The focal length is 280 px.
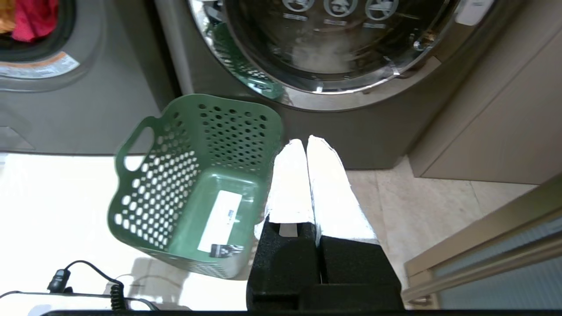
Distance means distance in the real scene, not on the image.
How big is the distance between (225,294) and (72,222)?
0.47 m

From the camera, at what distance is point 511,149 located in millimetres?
784

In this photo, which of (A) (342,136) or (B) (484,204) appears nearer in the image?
(A) (342,136)

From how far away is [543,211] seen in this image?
1.298 feet

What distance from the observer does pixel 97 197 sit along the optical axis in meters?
0.82

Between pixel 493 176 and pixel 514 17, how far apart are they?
55.8 cm

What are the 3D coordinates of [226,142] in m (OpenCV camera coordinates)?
(-0.152, -0.038, 0.786)

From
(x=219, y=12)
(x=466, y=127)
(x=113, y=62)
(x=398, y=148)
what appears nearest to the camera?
(x=219, y=12)

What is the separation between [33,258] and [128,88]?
50.2 cm

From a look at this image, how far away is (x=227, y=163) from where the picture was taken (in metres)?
0.86

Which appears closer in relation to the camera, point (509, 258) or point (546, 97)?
point (509, 258)

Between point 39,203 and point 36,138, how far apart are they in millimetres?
186

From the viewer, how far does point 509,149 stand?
789 millimetres

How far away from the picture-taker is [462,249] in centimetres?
54.3

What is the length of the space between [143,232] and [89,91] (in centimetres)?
36.6

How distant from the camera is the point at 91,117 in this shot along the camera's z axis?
753 millimetres

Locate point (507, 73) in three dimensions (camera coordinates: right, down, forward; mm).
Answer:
(471, -171, 586)

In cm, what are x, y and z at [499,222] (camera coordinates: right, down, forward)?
(36.0, 10.9, 46.3)

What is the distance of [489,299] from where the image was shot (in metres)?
0.45

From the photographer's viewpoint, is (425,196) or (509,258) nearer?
(509,258)

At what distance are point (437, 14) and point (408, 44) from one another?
0.07 meters

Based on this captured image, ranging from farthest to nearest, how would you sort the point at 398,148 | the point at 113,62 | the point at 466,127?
1. the point at 398,148
2. the point at 466,127
3. the point at 113,62

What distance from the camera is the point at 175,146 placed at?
704mm
